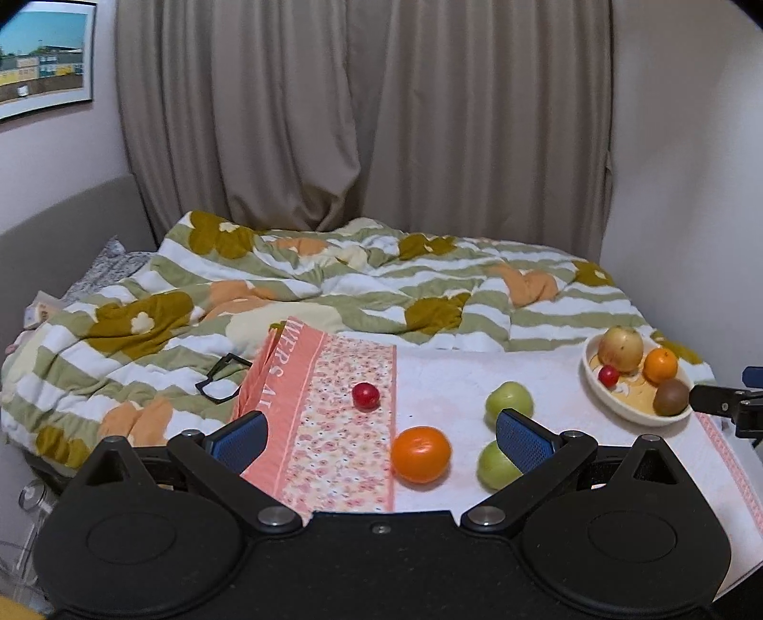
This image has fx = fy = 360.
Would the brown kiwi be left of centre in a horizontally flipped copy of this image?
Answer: yes
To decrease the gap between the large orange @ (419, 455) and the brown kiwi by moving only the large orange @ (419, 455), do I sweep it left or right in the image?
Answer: right
